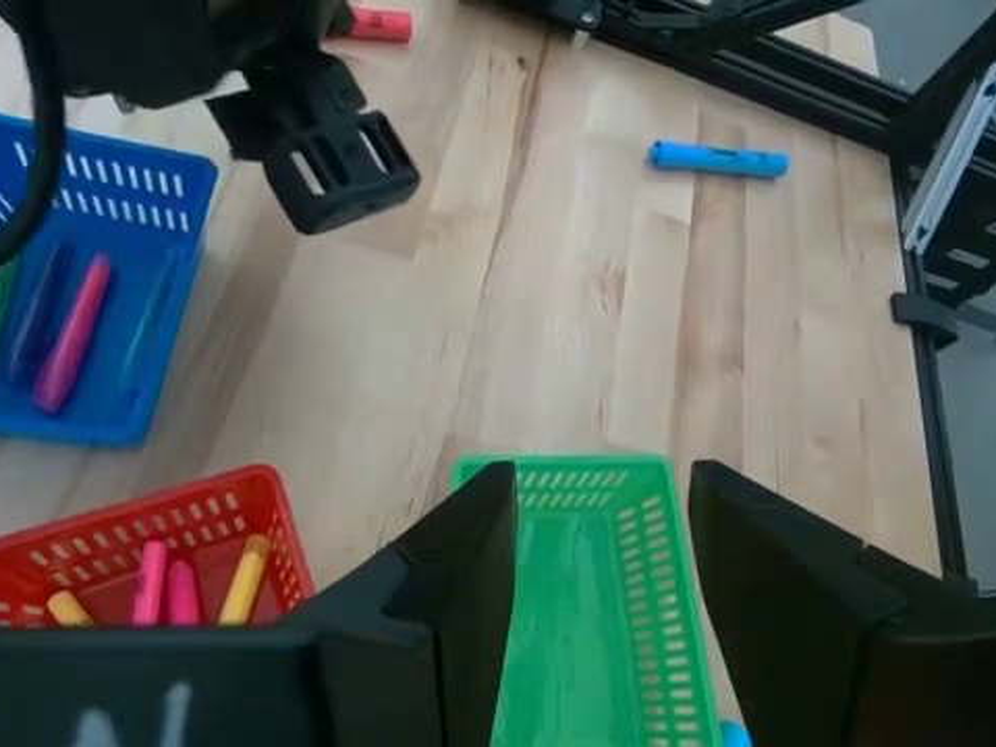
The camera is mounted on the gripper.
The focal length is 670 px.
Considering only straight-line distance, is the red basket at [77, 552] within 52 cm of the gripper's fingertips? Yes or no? yes
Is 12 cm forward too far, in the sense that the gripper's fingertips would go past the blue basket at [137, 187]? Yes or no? no
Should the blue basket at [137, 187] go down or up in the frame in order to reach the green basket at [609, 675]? down
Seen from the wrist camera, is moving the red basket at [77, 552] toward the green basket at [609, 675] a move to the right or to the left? right
